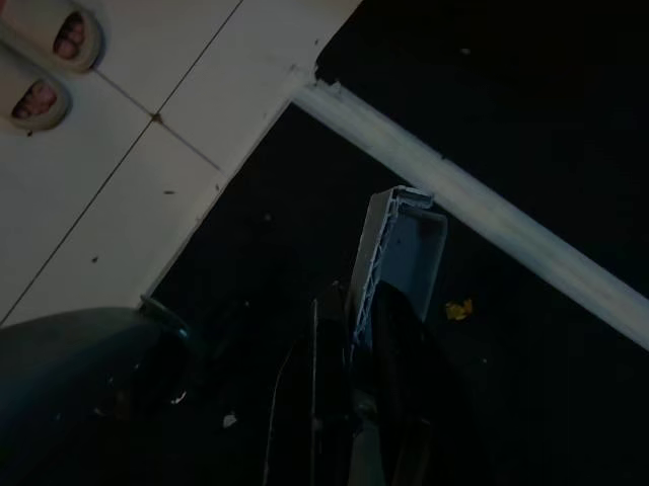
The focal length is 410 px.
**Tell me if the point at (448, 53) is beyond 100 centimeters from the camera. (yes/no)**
No

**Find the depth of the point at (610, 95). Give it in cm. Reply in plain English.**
Around 63 centimeters.

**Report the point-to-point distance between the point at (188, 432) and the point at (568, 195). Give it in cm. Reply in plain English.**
That's roughly 74 centimeters.

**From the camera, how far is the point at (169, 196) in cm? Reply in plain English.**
Around 73 centimeters.

